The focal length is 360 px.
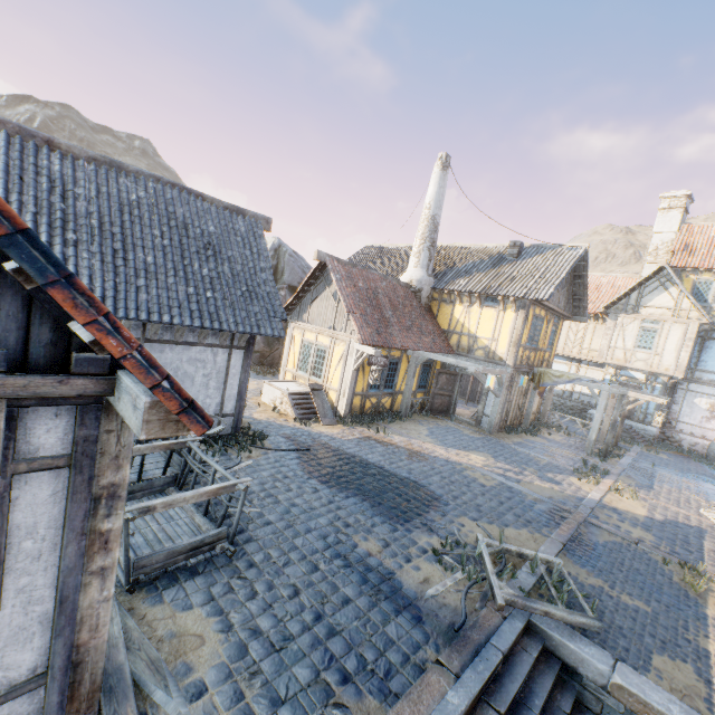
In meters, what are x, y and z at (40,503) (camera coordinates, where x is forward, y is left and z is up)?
(2.48, 2.20, -1.01)

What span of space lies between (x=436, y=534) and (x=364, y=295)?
30.1 ft

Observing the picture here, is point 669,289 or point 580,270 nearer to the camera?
point 580,270

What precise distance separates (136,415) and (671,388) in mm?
26407

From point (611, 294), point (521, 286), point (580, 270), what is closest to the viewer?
point (521, 286)

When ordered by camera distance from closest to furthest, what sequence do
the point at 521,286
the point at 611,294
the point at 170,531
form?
the point at 170,531 < the point at 521,286 < the point at 611,294

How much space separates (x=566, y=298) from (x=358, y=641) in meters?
18.0

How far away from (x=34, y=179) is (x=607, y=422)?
21.9m

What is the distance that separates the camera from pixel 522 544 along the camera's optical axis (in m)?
7.19

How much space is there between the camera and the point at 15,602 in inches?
98.7

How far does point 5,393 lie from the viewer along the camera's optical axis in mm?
1999

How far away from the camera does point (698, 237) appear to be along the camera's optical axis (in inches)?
799

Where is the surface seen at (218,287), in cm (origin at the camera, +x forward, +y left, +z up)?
(816, 318, 159)

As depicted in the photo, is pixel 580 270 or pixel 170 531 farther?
pixel 580 270

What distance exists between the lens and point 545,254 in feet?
54.5

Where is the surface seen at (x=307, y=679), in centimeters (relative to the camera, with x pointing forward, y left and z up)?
(376, 52, -339)

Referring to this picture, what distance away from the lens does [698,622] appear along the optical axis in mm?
5945

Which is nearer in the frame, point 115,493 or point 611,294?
point 115,493

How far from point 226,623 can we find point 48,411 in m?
3.34

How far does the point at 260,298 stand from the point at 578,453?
14405 millimetres

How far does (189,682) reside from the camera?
3516 mm

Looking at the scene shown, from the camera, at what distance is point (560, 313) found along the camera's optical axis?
17.6 metres

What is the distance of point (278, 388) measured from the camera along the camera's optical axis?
503 inches
